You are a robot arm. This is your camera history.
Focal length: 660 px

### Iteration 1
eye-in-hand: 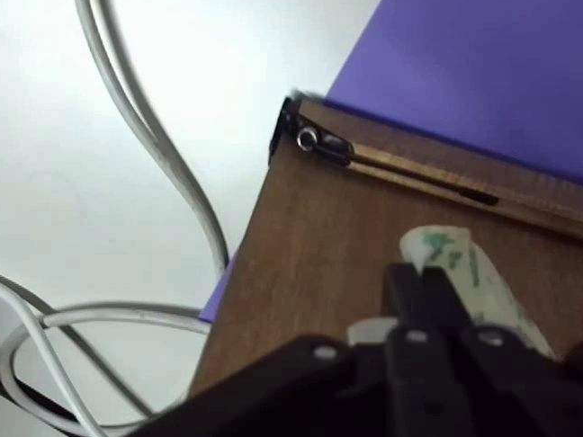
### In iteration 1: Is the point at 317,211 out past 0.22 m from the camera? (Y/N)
Y.


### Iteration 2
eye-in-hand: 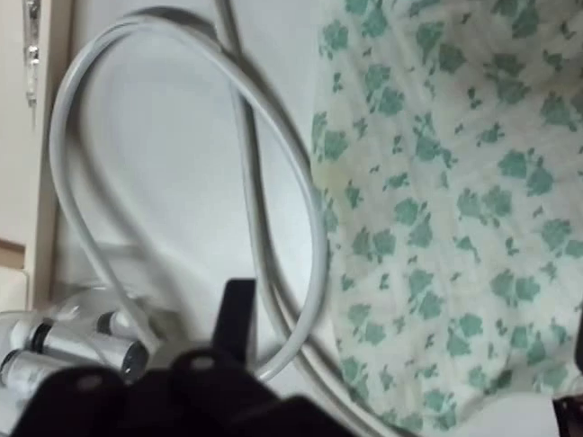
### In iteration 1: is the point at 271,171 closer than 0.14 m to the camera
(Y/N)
N.

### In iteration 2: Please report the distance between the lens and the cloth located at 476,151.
Approx. 0.328 m.

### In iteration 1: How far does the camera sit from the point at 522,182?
Approx. 0.359 m.

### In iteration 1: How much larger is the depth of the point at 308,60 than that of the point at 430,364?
Approx. 0.264 m.

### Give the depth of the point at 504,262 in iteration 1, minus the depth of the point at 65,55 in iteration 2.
-0.052 m.

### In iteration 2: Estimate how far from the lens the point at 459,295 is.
Approx. 0.346 m.

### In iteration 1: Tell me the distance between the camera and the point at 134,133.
Approx. 0.401 m.

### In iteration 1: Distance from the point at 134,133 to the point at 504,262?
Approx. 0.226 m.

